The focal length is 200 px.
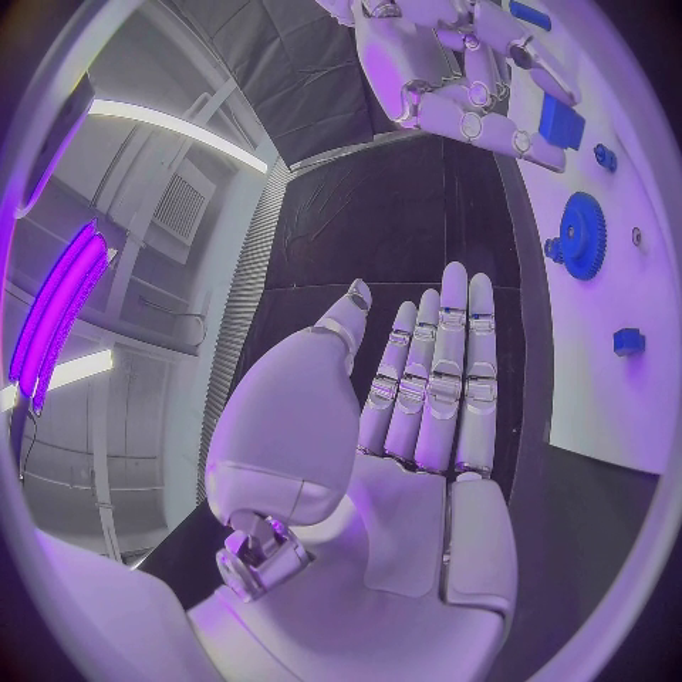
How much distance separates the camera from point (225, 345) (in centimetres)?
124.6

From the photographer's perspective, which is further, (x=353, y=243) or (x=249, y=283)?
(x=249, y=283)

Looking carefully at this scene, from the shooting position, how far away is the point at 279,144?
1.00m

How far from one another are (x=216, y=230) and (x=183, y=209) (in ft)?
1.32

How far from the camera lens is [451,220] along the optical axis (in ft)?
2.08

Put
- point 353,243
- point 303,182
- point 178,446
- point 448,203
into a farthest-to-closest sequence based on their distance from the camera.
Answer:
1. point 178,446
2. point 303,182
3. point 353,243
4. point 448,203

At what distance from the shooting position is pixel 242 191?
1615 mm

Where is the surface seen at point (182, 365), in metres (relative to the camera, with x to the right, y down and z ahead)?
(-1.505, 0.161, 1.416)

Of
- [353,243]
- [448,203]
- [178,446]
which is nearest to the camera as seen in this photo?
[448,203]

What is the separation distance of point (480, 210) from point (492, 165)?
24.8 cm

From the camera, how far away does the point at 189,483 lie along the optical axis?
1.22 metres

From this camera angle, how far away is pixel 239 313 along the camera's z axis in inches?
47.93

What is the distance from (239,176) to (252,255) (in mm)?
1278

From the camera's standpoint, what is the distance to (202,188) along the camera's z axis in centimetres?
145.1

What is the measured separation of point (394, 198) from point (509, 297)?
1.951 feet

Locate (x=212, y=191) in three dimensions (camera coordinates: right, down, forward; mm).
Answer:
(-1449, -1349, 1565)

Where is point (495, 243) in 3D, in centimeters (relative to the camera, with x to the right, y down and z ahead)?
(55.1, -29.5, 53.8)

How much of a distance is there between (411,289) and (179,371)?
197.3cm

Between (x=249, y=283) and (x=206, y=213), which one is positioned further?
(x=206, y=213)

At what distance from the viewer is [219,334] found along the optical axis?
1320mm

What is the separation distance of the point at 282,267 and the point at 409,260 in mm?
724

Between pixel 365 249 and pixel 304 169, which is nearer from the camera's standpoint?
pixel 365 249

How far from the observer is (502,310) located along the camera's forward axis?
0.51 metres
